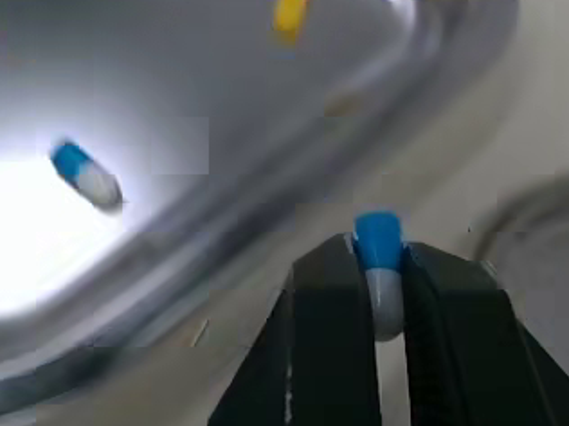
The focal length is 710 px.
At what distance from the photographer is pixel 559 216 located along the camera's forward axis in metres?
0.19

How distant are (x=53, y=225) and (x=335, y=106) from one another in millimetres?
85

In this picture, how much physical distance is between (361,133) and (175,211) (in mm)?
55

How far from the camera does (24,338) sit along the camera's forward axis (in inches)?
6.68

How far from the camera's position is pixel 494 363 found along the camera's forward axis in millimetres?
68

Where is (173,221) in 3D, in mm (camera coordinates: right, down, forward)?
(-29, 2, 187)

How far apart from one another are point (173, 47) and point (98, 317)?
8.6cm

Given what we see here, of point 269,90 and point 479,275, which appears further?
point 269,90

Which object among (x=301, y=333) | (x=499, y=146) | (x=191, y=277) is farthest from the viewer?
(x=499, y=146)

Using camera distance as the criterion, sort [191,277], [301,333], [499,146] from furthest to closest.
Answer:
1. [499,146]
2. [191,277]
3. [301,333]

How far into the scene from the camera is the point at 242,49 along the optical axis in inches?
8.41

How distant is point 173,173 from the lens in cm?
19.3

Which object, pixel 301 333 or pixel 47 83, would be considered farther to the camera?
pixel 47 83

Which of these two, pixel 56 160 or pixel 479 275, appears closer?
pixel 479 275

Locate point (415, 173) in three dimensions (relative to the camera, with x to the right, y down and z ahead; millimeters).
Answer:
(38, -11, 202)

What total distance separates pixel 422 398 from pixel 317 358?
18 mm

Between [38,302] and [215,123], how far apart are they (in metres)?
0.07

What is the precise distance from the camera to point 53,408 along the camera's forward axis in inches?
5.69

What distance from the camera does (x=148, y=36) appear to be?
212mm

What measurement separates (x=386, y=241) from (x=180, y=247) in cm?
9.3

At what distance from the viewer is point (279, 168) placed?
7.71 inches

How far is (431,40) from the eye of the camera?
21.4cm

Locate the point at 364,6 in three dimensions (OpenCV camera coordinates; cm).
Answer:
(2.6, -6.6, 22.4)
